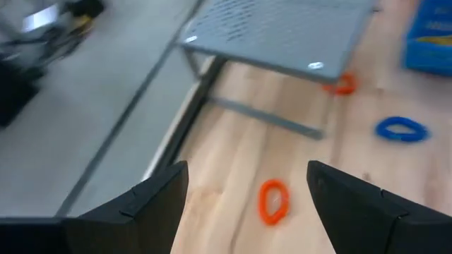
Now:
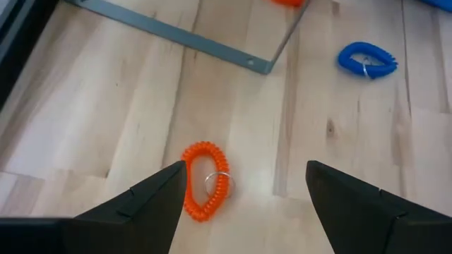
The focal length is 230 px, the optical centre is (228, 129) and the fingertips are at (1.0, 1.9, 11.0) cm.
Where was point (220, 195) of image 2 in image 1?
[282, 211]
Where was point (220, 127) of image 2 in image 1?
[286, 171]
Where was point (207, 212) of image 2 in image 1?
[273, 221]
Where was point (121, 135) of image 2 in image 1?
[230, 172]
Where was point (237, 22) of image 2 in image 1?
[301, 106]
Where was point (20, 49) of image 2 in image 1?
[187, 128]
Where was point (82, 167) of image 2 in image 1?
[210, 187]
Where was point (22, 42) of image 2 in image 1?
[188, 125]
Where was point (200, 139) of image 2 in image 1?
[273, 177]
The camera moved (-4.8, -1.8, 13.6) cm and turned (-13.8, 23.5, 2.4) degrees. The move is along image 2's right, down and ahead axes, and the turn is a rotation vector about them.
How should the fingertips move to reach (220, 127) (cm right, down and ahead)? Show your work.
Same point in image 1: (286, 171)
Lens distortion: small
Without the rotation = (286, 171) rotated by (13.8, -23.5, -2.4) degrees = (190, 114)
Shift in x = 190 - 220 = -30 px
Pixels from centre = 190 - 228 = -38 px
Depth = (focal length * move right - pixels from centre * move ahead) / shift = (230 * (-4.8) - (-38) * 13.6) / (-30) = (-1104 - (-516.8)) / (-30) = -587.2 / (-30) = 19.6 cm
Right of the camera = (x - centre x) * depth / focal length = (220 - 228) * 19.6 / 230 = -0.7 cm
Down from the camera = (y - centre y) * depth / focal length = (127 - 129) * 19.6 / 230 = -0.2 cm
Offset = (right, down, depth) - fingertips = (-0.7, -0.2, 19.6) - (1.0, 1.9, 11.0) = (-1.7, -2.1, 8.6) cm
Would the fingertips close on that exact spot? no
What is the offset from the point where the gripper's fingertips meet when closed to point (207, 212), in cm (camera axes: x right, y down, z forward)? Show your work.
Same point in image 1: (273, 221)
Lens distortion: small
Without the rotation = (273, 221) rotated by (13.8, -23.5, -2.4) degrees = (180, 161)
Shift in y = 161 - 212 = -51 px
Pixels from centre = 161 - 129 = 32 px
Depth = (focal length * move down - pixels from centre * move ahead) / shift = (230 * (-1.8) - 32 * 13.6) / (-51) = (-414 - 435.2) / (-51) = -849.2 / (-51) = 16.7 cm
Right of the camera = (x - centre x) * depth / focal length = (207 - 228) * 16.7 / 230 = -1.5 cm
Down from the camera = (y - centre y) * depth / focal length = (212 - 129) * 16.7 / 230 = 6.0 cm
Offset = (right, down, depth) - fingertips = (-1.5, 6.0, 16.7) - (1.0, 1.9, 11.0) = (-2.5, 4.1, 5.7) cm
Would the fingertips close on that exact spot? no
